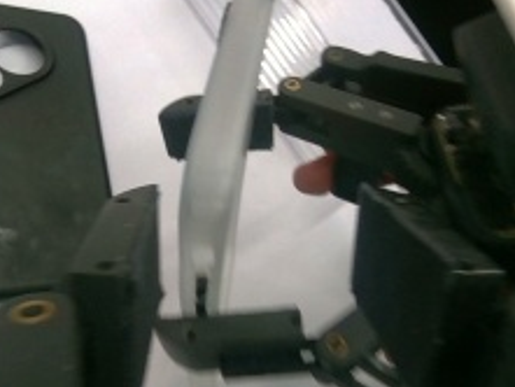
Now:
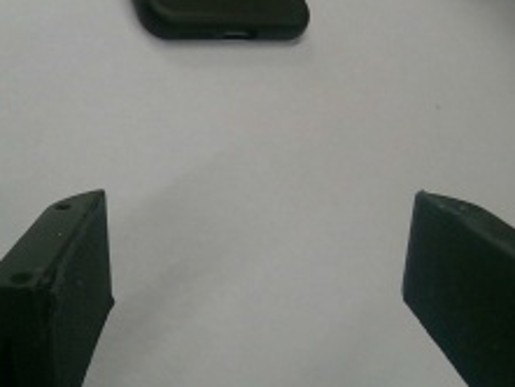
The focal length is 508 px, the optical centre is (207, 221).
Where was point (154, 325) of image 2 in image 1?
out of view
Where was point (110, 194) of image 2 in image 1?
out of view
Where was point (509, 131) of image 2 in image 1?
hidden
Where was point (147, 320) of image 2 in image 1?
out of view
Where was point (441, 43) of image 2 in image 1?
[259, 270]
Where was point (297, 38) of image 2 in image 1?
hidden
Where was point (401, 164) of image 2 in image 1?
out of view
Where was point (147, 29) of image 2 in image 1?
out of view
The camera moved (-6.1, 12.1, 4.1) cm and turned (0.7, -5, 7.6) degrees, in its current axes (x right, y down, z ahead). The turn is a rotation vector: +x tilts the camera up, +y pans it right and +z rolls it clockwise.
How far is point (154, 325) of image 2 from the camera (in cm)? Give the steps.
In image 1: out of view, so can't triangulate
Depth by eye ≈ 14.8 cm
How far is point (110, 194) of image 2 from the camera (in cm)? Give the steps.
In image 1: out of view, so can't triangulate
Depth by eye ≈ 16.1 cm
